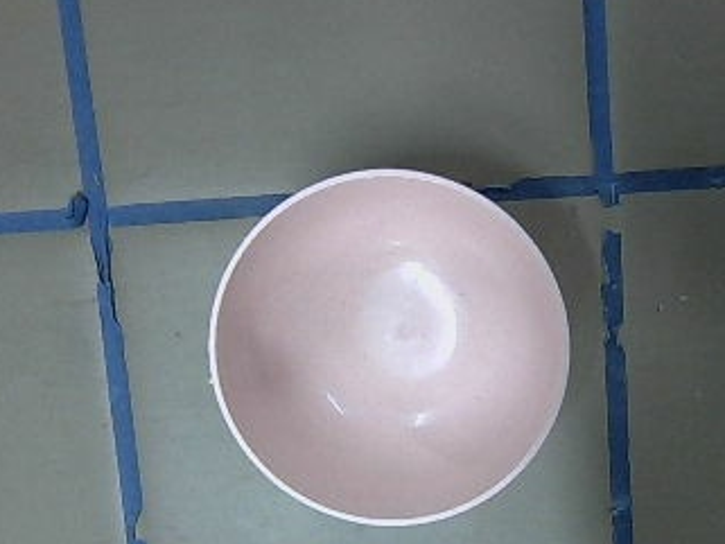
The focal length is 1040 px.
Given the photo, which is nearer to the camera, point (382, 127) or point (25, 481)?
point (382, 127)

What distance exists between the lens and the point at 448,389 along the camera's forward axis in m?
0.489

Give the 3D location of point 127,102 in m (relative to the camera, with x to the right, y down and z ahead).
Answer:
(-0.106, -0.077, 0.506)

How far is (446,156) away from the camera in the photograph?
490mm

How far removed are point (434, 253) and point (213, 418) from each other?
0.135 meters

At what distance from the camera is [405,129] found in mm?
491

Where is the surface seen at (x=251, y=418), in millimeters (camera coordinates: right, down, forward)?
(-47, 63, 454)

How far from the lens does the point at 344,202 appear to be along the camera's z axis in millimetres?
453

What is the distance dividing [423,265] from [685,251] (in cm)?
12.3

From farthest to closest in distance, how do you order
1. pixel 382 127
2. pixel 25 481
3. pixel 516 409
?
pixel 25 481
pixel 382 127
pixel 516 409

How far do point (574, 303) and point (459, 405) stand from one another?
0.073 m

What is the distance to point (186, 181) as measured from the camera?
0.506 m

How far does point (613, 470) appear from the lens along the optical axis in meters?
0.490

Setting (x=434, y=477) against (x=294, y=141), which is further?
(x=294, y=141)

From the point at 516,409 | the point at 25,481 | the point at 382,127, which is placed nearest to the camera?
the point at 516,409

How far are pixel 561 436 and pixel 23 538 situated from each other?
10.58 inches

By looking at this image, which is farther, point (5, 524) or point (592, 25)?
point (5, 524)

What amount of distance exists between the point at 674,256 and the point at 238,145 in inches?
8.23

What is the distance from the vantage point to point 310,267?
1.585 feet

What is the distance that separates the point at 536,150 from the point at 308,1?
0.403ft

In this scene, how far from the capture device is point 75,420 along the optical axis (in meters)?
0.522

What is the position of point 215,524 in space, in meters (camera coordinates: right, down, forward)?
(-0.072, 0.124, 0.518)

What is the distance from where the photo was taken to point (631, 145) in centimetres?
47.8
